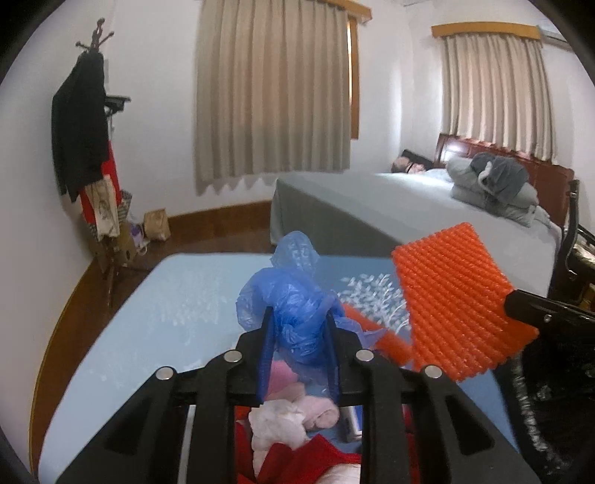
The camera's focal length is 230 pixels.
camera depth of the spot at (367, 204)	0.99 m.
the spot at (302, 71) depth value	1.72 m.
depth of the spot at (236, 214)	2.10 m.
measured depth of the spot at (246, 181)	2.04 m.
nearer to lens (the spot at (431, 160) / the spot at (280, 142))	The spot at (280, 142).
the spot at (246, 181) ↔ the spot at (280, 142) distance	0.48 m.
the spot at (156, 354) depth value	0.23 m.
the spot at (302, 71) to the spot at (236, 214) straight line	1.53 m.
